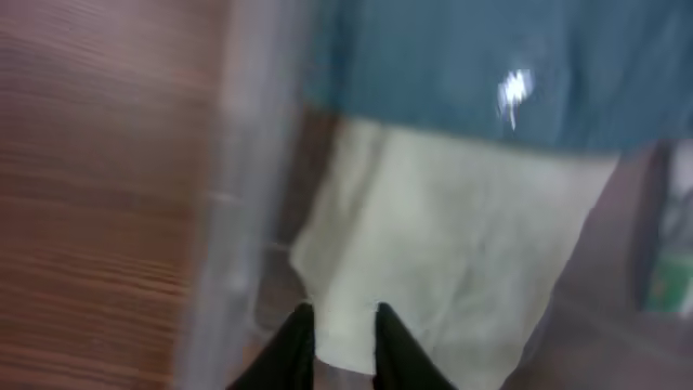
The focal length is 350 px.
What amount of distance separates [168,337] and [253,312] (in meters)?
0.066

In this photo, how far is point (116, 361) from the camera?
26.1cm

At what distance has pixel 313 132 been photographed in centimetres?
24.3

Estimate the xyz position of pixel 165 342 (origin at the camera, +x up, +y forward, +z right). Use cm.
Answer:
(-11.1, 26.3, -13.7)

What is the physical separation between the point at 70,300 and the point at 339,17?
0.872ft

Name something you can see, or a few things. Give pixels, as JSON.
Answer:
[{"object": "cream cloth", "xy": [455, 238]}]

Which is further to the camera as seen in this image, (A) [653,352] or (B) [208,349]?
(A) [653,352]

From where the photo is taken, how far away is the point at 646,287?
0.304 metres

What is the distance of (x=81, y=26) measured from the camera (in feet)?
0.695

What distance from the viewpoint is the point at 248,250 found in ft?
0.838

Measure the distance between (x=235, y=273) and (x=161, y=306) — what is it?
0.193 ft

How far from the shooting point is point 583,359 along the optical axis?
31.7cm

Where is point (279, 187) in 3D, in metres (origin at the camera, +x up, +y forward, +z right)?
(0.006, 0.249, -0.048)

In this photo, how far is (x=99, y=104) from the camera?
0.729ft

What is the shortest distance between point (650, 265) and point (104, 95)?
43.8cm

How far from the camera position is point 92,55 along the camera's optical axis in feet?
0.708

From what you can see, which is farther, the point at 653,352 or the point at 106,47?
the point at 653,352

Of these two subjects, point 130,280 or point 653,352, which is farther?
point 653,352
